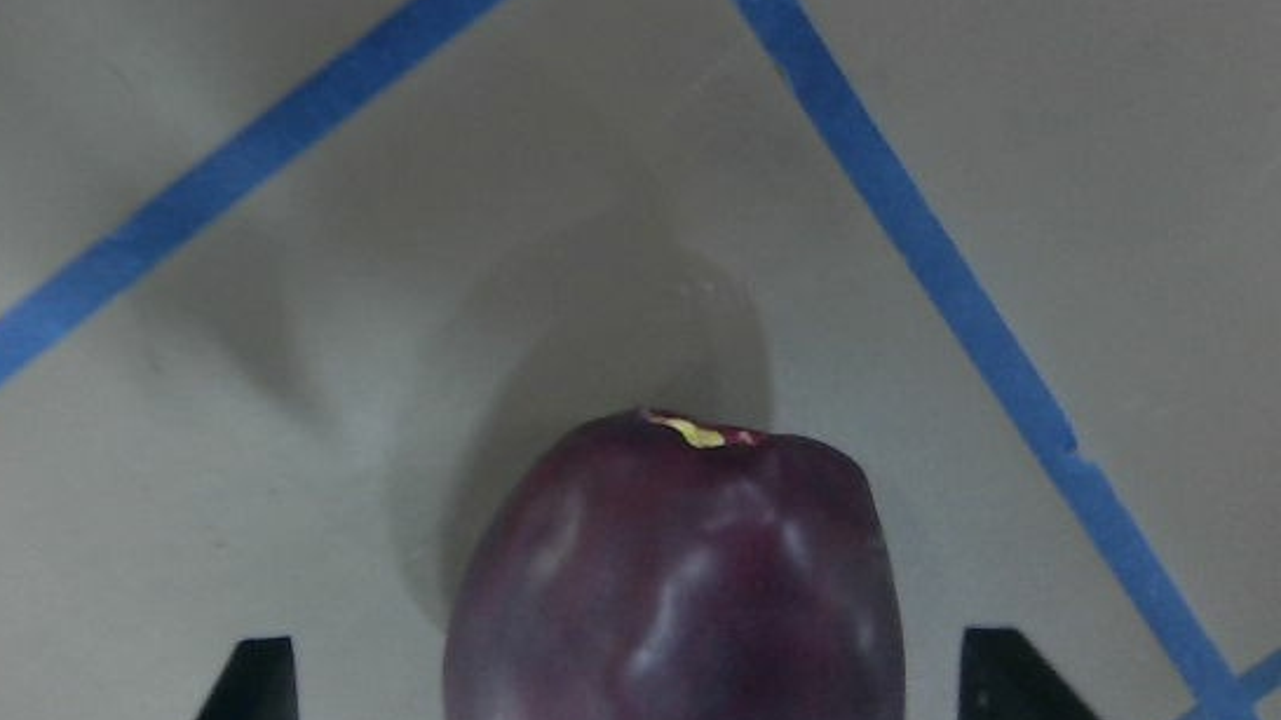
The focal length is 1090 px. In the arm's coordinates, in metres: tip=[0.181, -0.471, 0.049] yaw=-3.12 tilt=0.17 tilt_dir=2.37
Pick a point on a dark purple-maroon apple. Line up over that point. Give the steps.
Dark purple-maroon apple: at (674, 636)
Where the gripper would land: (615, 640)
Offset right in the image: about 0.008 m
Offset up in the image: about 0.001 m
Image right, in the arm's axes = (cos(yaw), sin(yaw)) = (cos(-3.12), sin(-3.12)) = (-1.000, -0.022)
Image up, in the arm's axes = (-sin(yaw), cos(yaw)) = (0.022, -1.000)
Move = offset right * image right + offset up * image up = 0.008 * (-1.000, -0.022) + 0.001 * (0.022, -1.000) = (-0.008, -0.001) m
Goal = tip + move = (0.181, -0.471) + (-0.008, -0.001) = (0.173, -0.472) m
Length of the move = sqrt((-0.008)^2 + (-0.001)^2) = 0.008 m
Already lined up (within 0.02 m)? 0.008 < 0.02, so yes
